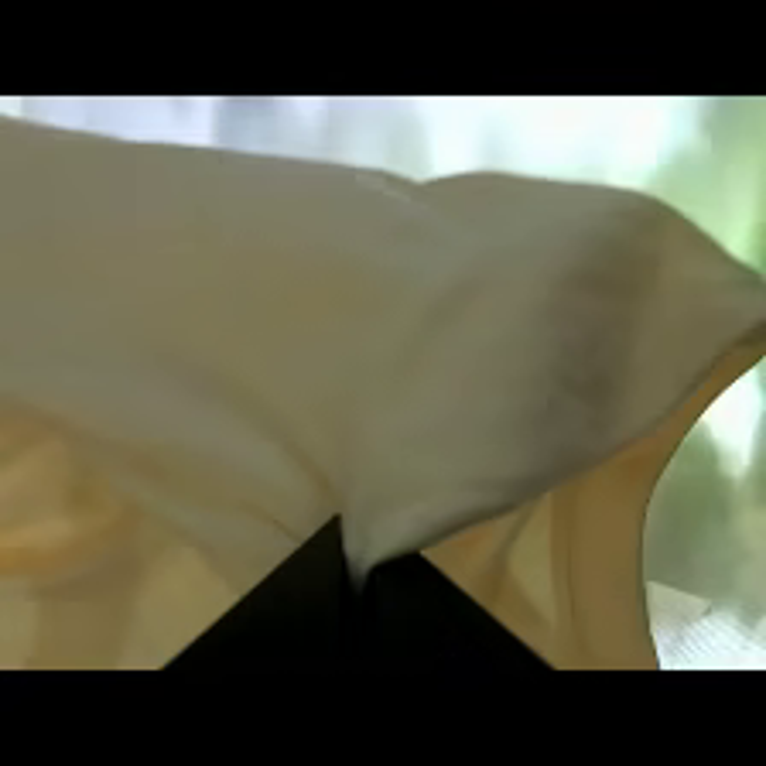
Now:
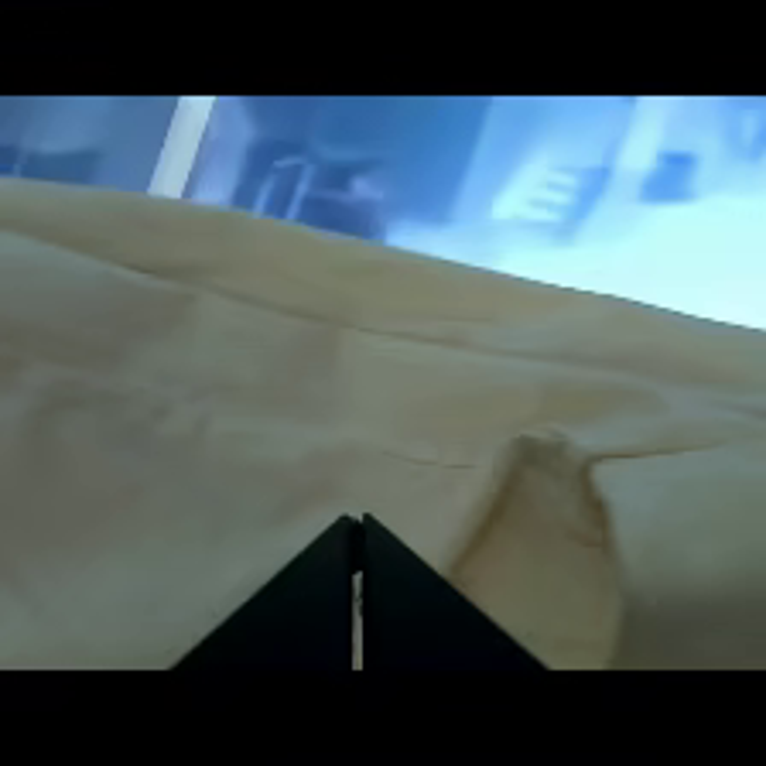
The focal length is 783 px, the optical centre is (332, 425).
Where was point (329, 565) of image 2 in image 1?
on the gripper
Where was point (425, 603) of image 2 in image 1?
on the gripper
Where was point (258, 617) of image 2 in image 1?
on the gripper
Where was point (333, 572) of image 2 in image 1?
on the gripper
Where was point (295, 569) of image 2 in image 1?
on the gripper
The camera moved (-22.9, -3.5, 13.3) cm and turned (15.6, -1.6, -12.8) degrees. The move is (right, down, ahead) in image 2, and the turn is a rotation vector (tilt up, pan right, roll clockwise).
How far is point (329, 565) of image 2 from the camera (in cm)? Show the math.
Match in image 1: it moves with the camera, so can't triangulate
Depth by eye: about 13.8 cm
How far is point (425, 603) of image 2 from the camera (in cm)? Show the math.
Match in image 1: it moves with the camera, so can't triangulate
Depth by eye: about 12.2 cm
